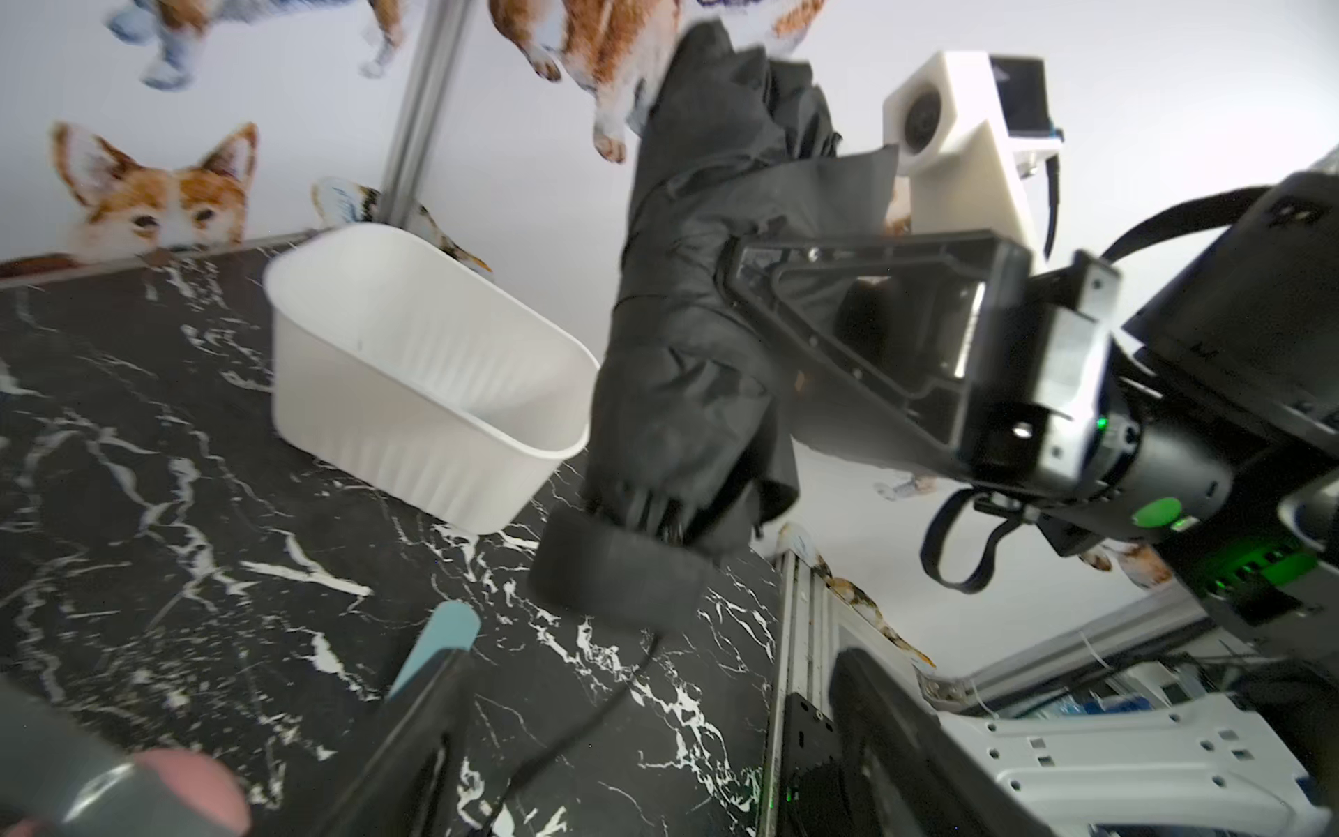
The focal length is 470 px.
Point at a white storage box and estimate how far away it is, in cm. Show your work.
Pixel: (449, 464)
Edges: (362, 480), (470, 270)
Size in the image = √((470 - 362)² + (480 - 270)²) = 236 px
True size ≈ 19.1 cm
Depth = focal length × true size / size in the image = 470 × 19.1 / 236 = 38.0 cm
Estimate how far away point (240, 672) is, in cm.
27.9
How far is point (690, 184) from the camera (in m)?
0.13
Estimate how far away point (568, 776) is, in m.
0.34
